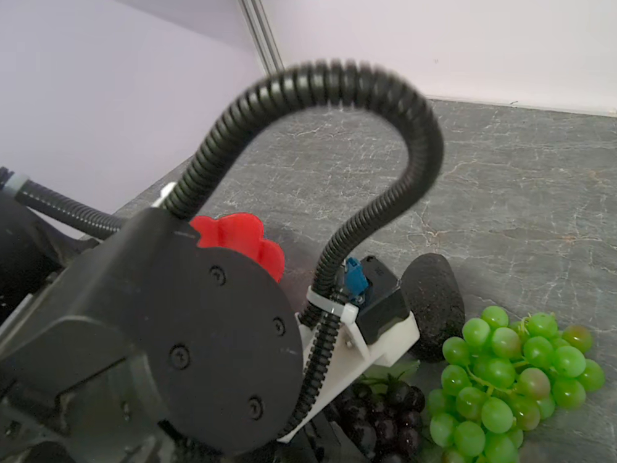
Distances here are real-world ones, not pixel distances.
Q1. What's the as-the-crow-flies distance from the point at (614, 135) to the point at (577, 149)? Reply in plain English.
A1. The distance separating the point at (614, 135) and the point at (577, 149) is roughly 1.7 inches.

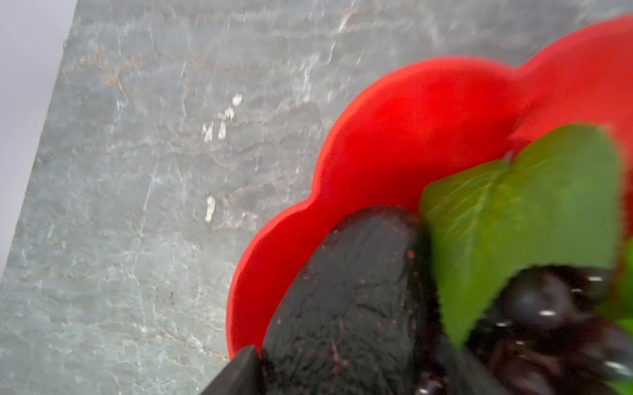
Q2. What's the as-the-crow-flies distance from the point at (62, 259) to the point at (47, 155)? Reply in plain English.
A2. The distance separating the point at (62, 259) and the point at (47, 155) is roughly 3.1 inches.

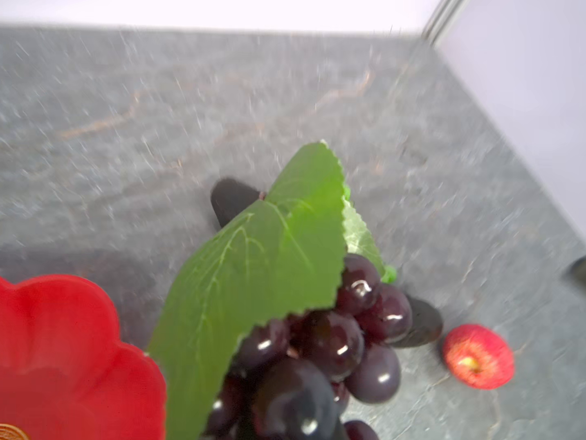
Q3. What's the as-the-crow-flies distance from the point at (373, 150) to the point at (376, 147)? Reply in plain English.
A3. The distance separating the point at (373, 150) and the point at (376, 147) is roughly 0.3 inches.

